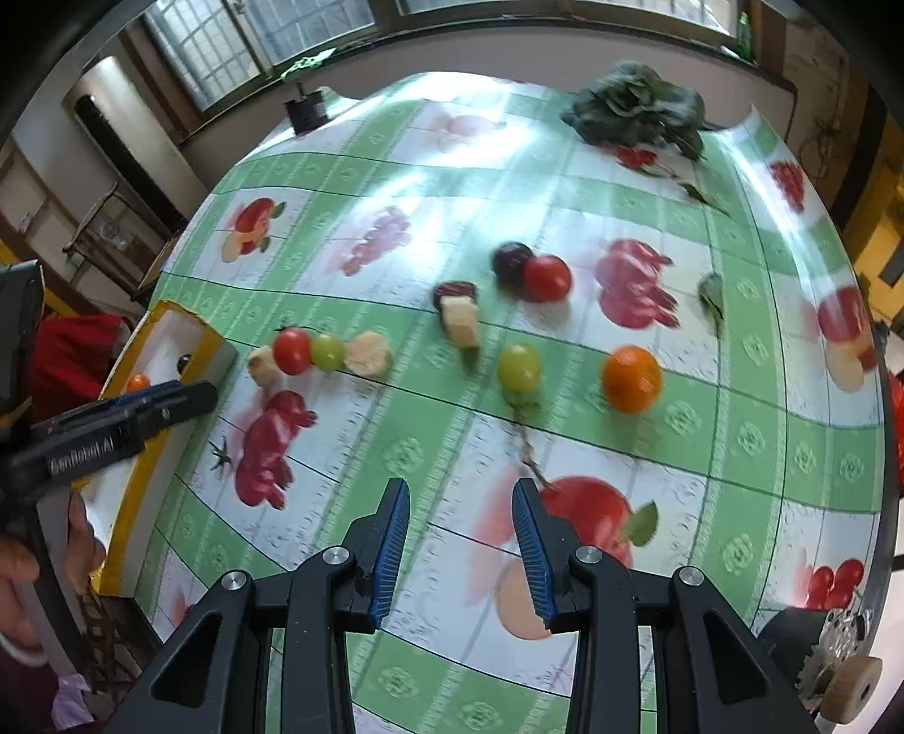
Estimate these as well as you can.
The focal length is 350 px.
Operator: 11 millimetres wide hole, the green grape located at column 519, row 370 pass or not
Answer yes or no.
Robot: no
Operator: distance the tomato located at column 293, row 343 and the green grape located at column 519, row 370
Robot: 15.3 centimetres
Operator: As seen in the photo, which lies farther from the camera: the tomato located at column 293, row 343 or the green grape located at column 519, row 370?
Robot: the tomato
